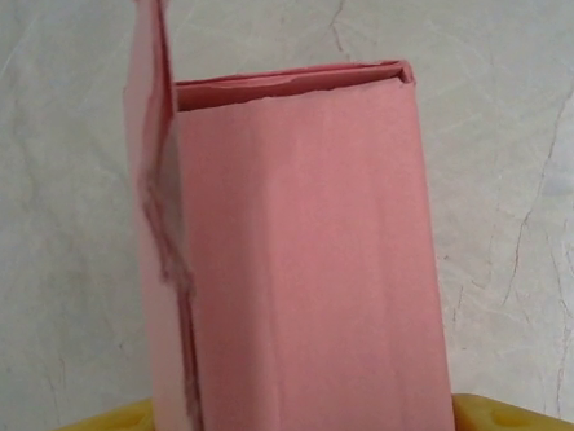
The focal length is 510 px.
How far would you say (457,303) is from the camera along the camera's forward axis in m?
0.167

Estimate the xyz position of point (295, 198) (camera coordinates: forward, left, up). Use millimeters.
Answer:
(69, -1, 2)

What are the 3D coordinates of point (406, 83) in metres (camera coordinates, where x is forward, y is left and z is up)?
(0.073, -0.017, 0.019)

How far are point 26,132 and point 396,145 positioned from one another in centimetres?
16.7

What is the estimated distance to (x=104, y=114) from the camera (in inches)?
7.43

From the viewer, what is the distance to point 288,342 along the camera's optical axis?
0.068 meters

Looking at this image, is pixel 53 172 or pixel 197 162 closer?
pixel 197 162

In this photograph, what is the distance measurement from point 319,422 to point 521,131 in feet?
0.444

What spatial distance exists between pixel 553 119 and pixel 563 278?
0.173 feet

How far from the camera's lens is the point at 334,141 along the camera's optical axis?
71mm

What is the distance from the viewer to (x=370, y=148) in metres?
0.071

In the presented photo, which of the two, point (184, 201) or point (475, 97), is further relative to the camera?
point (475, 97)

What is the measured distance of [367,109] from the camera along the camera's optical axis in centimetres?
7.2

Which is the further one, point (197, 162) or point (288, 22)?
point (288, 22)

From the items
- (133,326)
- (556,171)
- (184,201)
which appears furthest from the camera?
(133,326)

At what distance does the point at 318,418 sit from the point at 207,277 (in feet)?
0.080

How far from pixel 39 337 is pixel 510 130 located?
0.600 feet

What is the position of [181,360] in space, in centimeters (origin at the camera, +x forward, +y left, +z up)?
(6.6, 1.4, -1.9)

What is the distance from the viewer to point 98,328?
0.610ft

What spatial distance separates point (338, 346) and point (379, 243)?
0.015 metres

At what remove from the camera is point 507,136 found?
0.167 metres

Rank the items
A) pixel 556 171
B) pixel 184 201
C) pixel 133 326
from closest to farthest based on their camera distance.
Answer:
pixel 184 201 → pixel 556 171 → pixel 133 326

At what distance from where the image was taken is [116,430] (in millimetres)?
76
